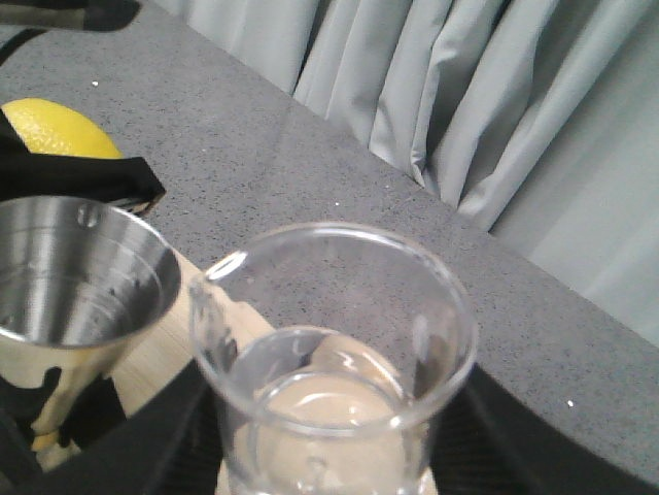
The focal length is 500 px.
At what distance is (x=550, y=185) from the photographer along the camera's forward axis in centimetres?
52.6

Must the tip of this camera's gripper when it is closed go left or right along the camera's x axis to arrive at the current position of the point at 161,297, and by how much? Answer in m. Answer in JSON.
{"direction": "left", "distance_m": 0.041}

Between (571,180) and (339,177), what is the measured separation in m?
0.236

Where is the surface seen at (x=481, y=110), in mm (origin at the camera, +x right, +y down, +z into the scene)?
(143, -121, 489)

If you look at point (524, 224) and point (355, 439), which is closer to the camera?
point (355, 439)

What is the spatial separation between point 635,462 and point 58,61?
576mm

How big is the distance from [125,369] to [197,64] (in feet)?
1.413

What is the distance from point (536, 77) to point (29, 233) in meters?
0.471

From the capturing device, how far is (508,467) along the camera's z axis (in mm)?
69

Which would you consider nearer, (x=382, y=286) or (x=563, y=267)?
(x=382, y=286)

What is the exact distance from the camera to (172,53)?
0.585 meters

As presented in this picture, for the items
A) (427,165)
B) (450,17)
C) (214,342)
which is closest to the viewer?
(214,342)

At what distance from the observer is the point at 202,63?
59.6 centimetres

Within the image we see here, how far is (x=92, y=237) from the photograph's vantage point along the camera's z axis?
0.415ft

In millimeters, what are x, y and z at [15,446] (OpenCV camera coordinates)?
(-77, 51, 123)

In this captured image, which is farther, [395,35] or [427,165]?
[427,165]

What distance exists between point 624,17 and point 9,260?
1.508 feet

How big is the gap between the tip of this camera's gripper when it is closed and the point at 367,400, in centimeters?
1.6

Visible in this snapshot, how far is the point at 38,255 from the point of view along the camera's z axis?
123 mm

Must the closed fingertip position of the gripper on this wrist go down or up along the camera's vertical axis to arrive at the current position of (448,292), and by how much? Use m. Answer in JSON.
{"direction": "up", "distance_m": 0.020}

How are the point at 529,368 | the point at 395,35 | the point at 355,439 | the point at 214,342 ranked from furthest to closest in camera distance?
the point at 395,35 > the point at 529,368 > the point at 214,342 > the point at 355,439

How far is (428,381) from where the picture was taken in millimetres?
107

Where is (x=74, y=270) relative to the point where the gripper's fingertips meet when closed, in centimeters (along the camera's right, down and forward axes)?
(-6.5, -2.3, 1.0)

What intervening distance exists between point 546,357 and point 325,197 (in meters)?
0.235

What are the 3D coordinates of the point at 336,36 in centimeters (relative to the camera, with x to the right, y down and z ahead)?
(0.3, -22.0, 55.9)

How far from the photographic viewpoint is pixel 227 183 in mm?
435

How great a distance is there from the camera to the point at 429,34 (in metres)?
0.487
